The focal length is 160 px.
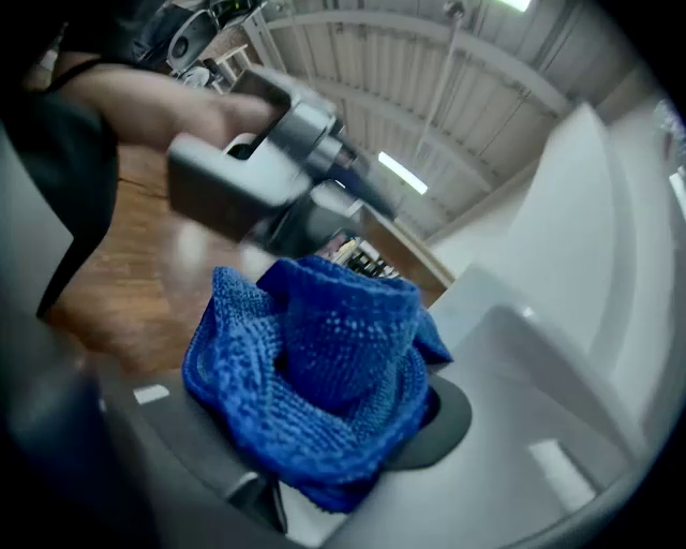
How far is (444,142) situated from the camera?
1.790 m

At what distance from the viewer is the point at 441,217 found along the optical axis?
339.2cm

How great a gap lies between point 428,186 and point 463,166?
123.4cm

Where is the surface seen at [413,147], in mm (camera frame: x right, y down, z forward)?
(1352, -2300, 2419)

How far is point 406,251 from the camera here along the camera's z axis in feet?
3.358

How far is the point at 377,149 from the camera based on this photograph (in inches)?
124.58

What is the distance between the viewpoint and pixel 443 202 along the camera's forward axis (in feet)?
9.743

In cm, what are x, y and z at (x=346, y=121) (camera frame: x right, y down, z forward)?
(15.2, -349.5, 297.7)

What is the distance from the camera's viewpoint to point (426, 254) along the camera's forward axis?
3.006 ft

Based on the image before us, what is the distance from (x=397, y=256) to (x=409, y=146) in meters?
2.665

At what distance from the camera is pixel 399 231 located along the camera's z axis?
96.2 centimetres

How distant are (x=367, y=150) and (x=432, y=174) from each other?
1.795m

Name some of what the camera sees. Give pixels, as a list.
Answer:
- cloth [322, 366]

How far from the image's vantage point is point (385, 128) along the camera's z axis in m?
2.464

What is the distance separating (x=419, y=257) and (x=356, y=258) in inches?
88.38

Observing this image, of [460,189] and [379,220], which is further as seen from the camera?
[460,189]
